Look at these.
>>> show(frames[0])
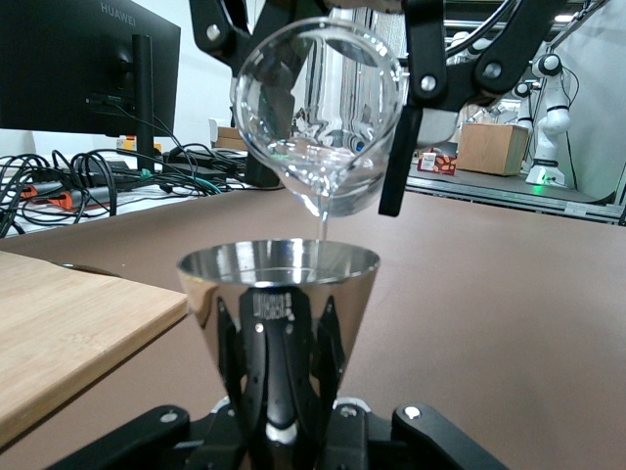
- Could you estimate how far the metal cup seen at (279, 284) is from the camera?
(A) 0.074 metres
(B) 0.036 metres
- (A)
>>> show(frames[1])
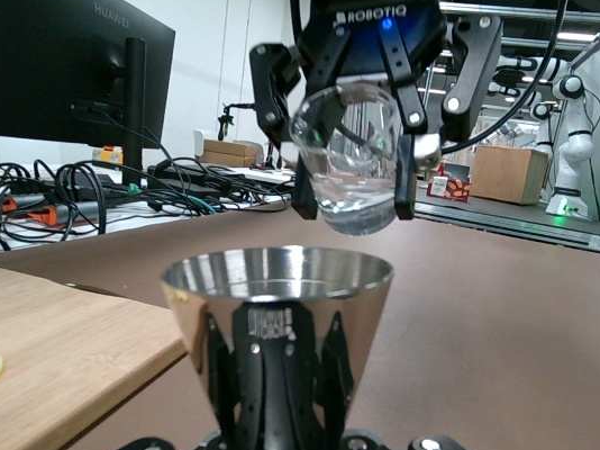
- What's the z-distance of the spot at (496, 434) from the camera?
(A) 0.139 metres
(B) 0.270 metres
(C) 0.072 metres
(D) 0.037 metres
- (B)
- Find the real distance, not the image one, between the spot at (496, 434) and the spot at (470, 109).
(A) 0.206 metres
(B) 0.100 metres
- (A)
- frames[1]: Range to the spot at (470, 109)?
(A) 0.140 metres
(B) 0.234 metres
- (B)
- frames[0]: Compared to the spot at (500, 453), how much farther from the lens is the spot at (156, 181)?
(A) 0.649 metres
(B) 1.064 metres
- (A)
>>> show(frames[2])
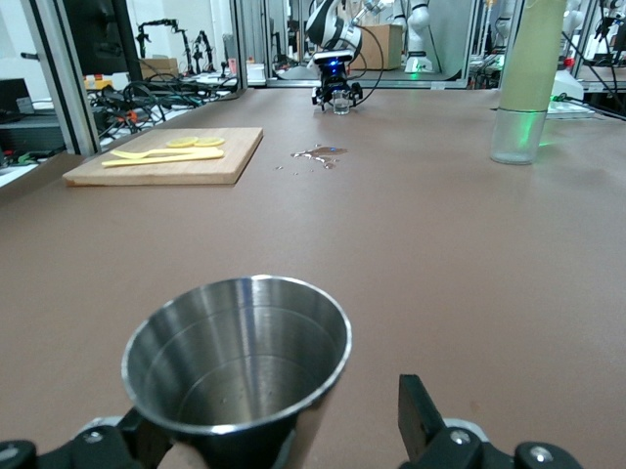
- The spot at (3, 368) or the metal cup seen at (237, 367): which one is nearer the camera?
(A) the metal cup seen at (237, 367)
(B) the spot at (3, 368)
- (A)
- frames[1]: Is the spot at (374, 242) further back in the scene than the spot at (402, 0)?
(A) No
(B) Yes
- (B)
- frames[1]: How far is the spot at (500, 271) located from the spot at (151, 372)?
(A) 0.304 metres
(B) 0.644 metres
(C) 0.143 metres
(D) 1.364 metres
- (B)
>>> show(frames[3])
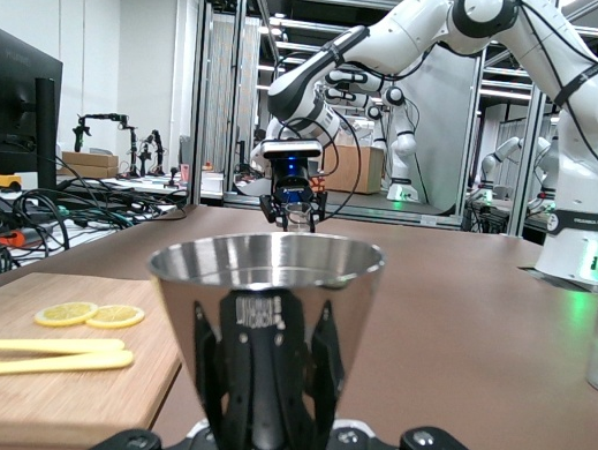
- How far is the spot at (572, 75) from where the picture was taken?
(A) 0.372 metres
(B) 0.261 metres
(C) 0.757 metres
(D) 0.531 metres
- (C)
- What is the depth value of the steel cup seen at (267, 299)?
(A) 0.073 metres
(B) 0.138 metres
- (A)
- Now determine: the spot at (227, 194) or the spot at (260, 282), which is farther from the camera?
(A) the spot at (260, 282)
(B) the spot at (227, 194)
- (B)
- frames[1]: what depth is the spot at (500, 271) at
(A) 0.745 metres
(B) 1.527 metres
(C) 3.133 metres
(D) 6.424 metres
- (A)
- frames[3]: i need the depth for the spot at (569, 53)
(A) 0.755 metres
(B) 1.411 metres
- (A)
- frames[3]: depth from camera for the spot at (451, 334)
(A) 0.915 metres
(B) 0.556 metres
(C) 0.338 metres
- (B)
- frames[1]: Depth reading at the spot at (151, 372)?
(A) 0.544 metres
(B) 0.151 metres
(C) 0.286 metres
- (C)
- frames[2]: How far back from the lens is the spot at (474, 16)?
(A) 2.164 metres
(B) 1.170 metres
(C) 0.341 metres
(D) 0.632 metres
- (A)
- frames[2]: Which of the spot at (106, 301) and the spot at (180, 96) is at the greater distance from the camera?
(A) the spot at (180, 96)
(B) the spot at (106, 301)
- (A)
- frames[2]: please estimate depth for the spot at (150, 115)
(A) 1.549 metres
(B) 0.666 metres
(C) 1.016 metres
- (C)
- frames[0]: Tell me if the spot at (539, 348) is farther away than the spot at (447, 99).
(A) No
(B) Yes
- (B)
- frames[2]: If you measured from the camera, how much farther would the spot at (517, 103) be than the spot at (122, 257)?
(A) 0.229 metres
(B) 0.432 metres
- (A)
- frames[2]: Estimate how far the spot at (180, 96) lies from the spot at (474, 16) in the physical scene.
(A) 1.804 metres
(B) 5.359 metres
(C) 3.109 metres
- (A)
